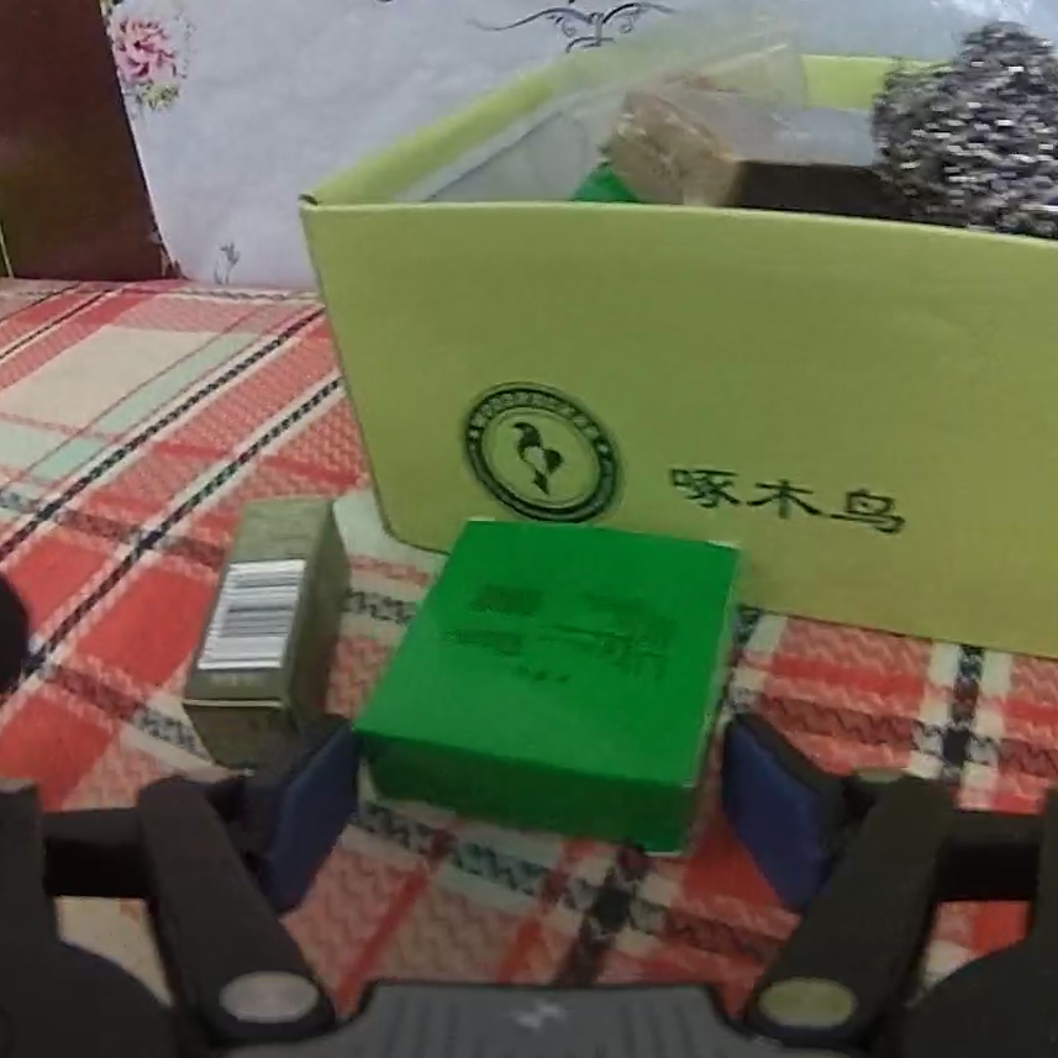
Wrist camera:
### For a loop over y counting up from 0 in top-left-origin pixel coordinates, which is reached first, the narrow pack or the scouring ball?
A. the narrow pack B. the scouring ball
B

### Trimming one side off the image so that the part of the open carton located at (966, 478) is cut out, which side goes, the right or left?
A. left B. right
B

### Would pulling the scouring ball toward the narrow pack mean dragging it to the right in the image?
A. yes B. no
B

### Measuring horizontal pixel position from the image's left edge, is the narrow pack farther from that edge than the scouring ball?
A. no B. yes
A

